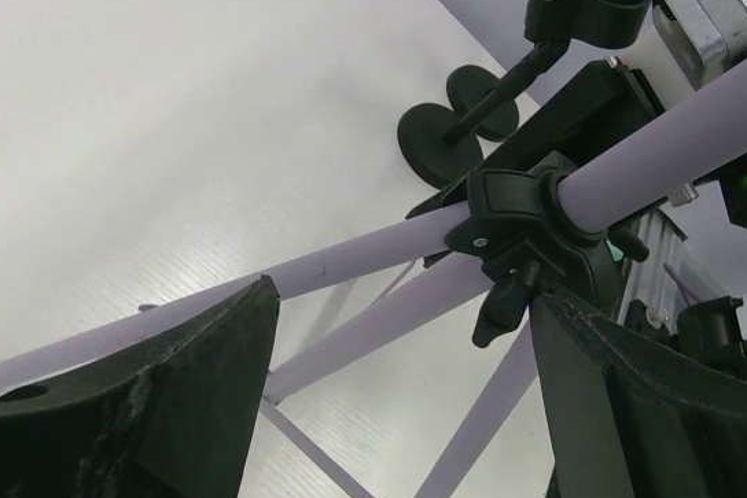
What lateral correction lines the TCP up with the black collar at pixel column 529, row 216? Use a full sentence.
The side offset from the fingertips to the black collar at pixel column 529, row 216 works out to 35 mm right.
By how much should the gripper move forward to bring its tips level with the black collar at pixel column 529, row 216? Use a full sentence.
The approach-axis offset between the TCP and the black collar at pixel column 529, row 216 is 20 mm.
